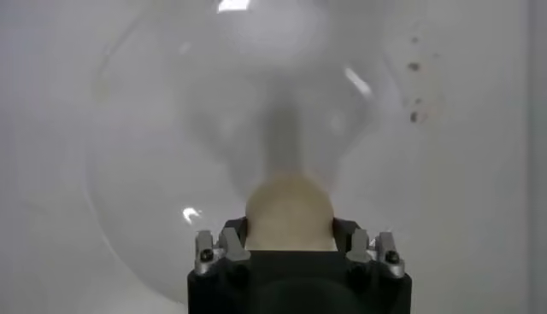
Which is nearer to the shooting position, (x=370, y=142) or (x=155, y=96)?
(x=155, y=96)

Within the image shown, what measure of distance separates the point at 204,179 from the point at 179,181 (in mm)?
24

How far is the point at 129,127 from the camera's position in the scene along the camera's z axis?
0.866 feet

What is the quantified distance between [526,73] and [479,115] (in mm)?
76

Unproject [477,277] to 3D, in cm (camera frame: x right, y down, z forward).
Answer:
(24.3, 14.5, 33.6)

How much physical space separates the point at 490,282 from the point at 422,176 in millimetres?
164

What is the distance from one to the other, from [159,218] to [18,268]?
13.7 cm

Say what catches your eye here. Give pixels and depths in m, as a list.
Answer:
- bun [289,213]: 0.226 m

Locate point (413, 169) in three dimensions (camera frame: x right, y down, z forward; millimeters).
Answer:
(154, 13, 315)

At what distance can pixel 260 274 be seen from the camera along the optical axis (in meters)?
0.14

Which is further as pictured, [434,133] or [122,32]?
[434,133]

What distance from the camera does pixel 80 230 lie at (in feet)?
0.88

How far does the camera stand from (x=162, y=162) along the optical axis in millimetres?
271

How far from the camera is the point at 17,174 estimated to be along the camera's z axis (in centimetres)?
25.8

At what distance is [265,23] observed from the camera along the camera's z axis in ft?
0.91

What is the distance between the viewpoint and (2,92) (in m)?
0.25

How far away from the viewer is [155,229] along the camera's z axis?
0.886 ft
